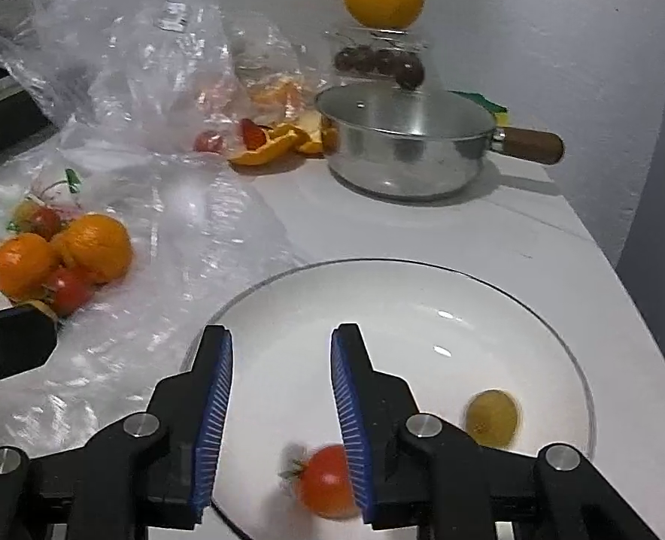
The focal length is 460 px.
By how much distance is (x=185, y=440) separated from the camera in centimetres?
7.8

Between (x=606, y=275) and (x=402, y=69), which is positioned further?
(x=402, y=69)

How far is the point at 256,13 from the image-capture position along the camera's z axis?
1.907ft

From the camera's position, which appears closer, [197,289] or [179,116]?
[197,289]

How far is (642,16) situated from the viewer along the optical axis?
51.6 cm

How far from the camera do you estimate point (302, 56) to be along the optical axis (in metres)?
0.497

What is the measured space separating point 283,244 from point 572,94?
58.3 centimetres

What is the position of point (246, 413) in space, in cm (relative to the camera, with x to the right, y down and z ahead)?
(-3.6, 6.4, 19.6)

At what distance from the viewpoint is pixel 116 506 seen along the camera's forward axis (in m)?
0.058

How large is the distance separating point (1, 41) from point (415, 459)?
605 millimetres

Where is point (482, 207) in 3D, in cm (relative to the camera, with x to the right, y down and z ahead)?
(13.0, -5.1, 38.4)

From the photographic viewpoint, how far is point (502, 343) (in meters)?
0.226

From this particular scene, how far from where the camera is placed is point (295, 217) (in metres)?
0.355

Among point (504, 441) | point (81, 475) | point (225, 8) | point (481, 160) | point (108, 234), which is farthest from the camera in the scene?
point (225, 8)

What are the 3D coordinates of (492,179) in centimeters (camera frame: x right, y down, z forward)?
(16.0, -8.6, 43.4)

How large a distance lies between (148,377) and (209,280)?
6.1 centimetres

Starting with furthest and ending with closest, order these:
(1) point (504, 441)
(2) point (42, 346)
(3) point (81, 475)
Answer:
(1) point (504, 441), (2) point (42, 346), (3) point (81, 475)

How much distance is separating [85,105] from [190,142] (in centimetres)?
12.9

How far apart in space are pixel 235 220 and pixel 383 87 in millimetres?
228

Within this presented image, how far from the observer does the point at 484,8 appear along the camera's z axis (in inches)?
21.71

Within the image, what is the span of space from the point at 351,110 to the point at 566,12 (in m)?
0.415

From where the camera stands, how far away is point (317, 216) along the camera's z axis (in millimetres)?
357

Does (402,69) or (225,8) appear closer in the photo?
(402,69)
